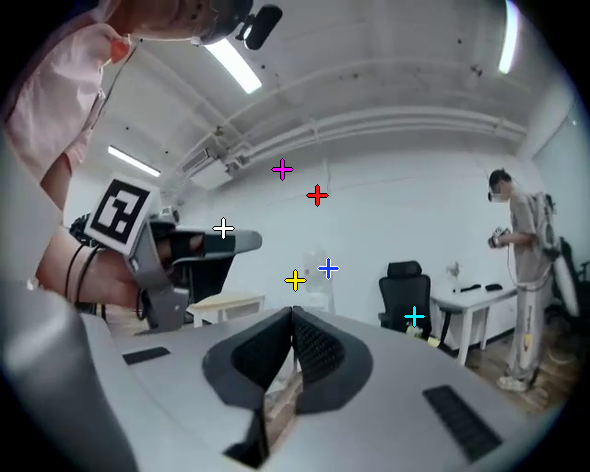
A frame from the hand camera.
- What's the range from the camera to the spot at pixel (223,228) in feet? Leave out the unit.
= 8.0
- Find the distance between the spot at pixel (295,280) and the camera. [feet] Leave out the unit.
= 5.4
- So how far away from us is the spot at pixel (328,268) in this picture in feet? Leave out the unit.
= 4.8
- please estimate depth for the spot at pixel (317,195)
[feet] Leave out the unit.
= 5.9
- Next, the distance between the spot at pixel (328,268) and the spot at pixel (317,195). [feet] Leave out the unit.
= 3.2
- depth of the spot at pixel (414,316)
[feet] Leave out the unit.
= 3.0
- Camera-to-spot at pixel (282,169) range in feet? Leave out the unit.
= 7.2
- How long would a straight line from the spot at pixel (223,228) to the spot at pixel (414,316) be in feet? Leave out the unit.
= 9.8
